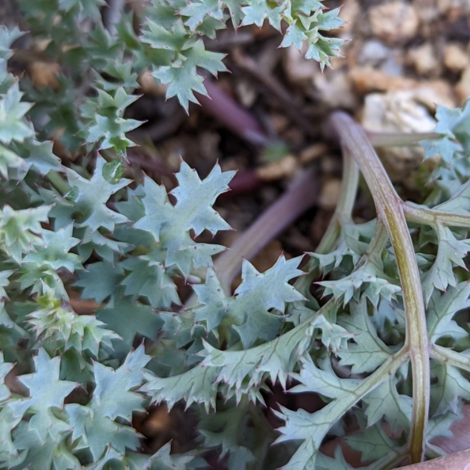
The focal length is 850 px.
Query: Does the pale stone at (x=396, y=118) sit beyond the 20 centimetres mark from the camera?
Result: nope
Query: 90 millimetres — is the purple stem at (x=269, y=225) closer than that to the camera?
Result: nope
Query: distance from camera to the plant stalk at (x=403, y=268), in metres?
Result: The distance between the lens and the plant stalk at (x=403, y=268) is 0.127 metres.
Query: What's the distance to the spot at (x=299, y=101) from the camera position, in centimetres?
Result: In this image, the depth of the spot at (x=299, y=101) is roughly 17.5 centimetres.
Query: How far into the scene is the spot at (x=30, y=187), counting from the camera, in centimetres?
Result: The spot at (x=30, y=187) lies at roughly 12.9 centimetres from the camera.
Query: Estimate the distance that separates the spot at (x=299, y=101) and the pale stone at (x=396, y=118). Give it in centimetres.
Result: Between the spot at (x=299, y=101) and the pale stone at (x=396, y=118), the distance is 2.4 centimetres.
